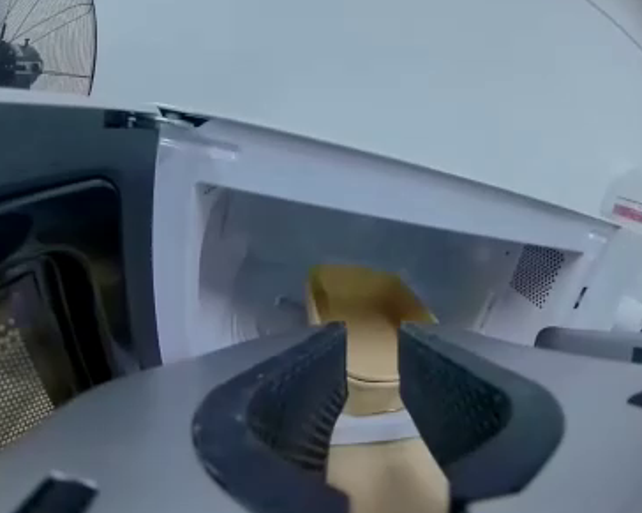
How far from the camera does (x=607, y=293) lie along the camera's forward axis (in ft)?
0.582

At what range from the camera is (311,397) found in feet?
0.310

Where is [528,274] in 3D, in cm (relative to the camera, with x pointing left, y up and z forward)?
(-21.9, -3.0, 23.9)

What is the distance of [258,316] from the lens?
1.150ft

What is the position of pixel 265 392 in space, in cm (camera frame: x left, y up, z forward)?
(1.5, -3.6, 7.2)

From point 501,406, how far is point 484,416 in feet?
0.036

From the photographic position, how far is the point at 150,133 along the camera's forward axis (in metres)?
0.109

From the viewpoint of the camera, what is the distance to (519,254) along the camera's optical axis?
0.822 ft

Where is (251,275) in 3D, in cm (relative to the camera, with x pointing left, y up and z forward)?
(9.4, -2.7, 37.2)

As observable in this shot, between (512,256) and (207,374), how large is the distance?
31.0 centimetres

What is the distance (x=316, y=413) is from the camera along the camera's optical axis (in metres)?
0.100

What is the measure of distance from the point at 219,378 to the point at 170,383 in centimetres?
1.3

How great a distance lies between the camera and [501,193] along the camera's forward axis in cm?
14.5

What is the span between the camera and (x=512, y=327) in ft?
0.845

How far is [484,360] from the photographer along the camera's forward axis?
0.071m
